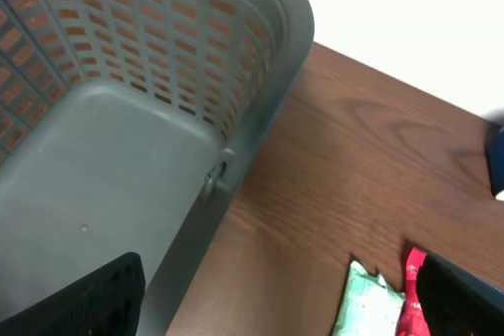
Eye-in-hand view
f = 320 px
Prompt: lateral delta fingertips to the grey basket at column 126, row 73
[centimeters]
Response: That's 20.1 cm left.

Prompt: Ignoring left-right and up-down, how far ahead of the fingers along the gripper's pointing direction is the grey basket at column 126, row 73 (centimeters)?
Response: Roughly 36.4 cm.

